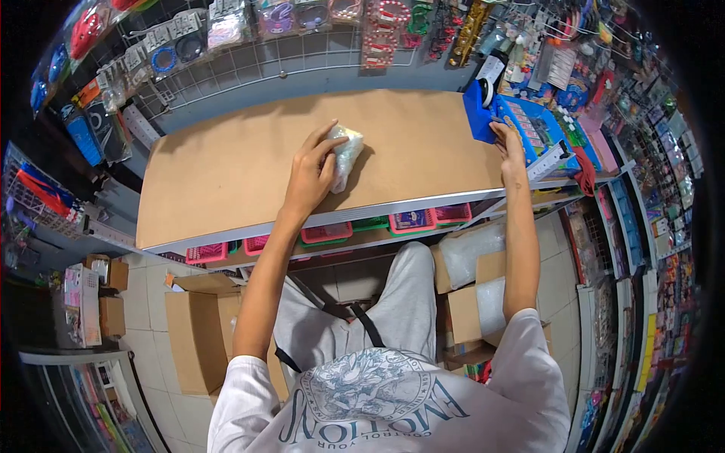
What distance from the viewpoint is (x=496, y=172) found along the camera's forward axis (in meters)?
0.438

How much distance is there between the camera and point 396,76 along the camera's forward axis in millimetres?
480

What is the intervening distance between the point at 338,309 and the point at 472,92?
3.209ft

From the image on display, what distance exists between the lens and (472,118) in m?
0.461

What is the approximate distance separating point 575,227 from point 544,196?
2.963ft

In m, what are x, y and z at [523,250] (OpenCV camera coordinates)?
(0.286, 0.033, 0.320)

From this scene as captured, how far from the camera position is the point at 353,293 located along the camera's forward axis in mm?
1074

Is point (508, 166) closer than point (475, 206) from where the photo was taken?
Yes

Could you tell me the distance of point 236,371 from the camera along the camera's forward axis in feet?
0.819

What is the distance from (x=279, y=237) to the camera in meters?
0.337

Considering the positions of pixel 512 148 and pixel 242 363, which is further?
pixel 512 148

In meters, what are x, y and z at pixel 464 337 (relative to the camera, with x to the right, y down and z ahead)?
(0.384, 0.374, 0.689)

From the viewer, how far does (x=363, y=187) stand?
40.8cm

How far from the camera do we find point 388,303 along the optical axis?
59.5 centimetres

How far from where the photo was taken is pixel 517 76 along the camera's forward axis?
0.386m

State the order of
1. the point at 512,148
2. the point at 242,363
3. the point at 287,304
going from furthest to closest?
the point at 287,304
the point at 512,148
the point at 242,363

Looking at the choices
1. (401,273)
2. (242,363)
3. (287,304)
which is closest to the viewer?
(242,363)

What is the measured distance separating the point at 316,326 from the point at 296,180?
0.371 m

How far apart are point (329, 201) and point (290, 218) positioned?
0.262 feet

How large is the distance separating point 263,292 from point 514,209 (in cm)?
44.4

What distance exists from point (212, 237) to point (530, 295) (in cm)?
56.7

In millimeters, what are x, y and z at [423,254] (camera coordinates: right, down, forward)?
(207, 73, 681)
